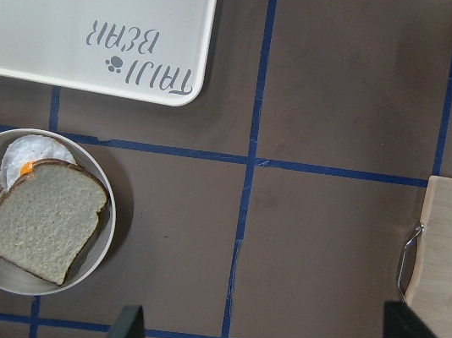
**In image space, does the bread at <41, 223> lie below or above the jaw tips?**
above

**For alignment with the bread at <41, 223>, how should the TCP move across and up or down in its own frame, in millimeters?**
234 millimeters to the left, 36 millimeters down

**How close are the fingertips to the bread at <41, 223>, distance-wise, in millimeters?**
approx. 376 millimeters

